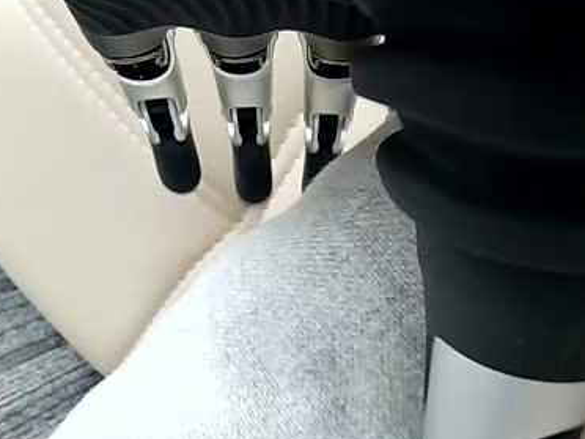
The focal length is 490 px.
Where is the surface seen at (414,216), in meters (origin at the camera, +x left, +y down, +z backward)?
(-0.016, 0.000, -0.064)

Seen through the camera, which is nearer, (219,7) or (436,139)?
(436,139)

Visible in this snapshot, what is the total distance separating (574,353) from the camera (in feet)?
0.197

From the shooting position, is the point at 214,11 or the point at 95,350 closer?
the point at 214,11

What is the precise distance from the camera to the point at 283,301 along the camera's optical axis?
10.4 cm

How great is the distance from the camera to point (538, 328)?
5.9 centimetres

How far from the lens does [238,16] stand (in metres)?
0.086

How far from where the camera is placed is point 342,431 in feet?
0.322

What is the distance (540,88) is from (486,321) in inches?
1.12

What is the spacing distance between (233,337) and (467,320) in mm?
57

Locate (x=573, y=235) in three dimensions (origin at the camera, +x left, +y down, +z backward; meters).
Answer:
(-0.030, 0.002, -0.052)

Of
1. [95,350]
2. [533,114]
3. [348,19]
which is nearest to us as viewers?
[533,114]

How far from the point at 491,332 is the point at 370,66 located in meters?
0.037

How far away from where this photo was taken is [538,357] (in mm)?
61

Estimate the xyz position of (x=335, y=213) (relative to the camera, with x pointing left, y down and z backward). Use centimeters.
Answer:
(-0.9, -0.1, -10.6)

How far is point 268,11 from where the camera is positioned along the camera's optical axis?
0.276 ft

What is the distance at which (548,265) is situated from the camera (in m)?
0.054

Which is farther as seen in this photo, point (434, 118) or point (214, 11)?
point (214, 11)

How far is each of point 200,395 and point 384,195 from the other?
0.193ft

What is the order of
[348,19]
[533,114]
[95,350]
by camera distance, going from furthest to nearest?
[95,350] > [348,19] > [533,114]

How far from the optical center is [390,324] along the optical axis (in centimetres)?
9.7
